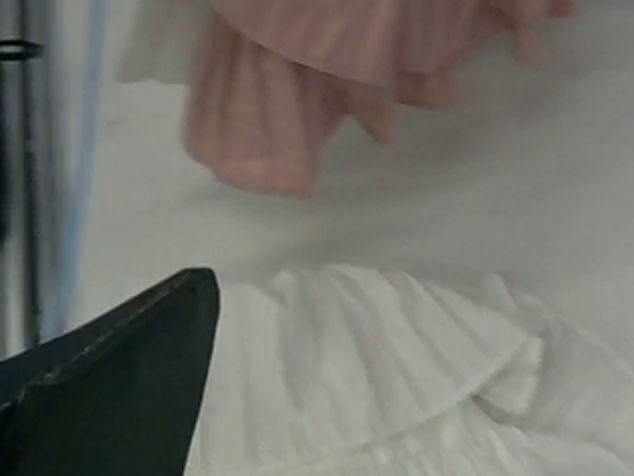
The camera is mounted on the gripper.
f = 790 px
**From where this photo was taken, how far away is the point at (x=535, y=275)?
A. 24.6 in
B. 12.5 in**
A

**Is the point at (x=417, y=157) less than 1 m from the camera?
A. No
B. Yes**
B

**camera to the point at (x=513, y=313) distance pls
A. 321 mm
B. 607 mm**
B

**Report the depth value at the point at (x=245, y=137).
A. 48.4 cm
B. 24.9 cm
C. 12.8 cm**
A

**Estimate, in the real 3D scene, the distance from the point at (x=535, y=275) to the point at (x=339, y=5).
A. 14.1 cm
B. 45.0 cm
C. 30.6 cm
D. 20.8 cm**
C

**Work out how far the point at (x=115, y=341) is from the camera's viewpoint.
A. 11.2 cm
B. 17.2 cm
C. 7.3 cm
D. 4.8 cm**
A

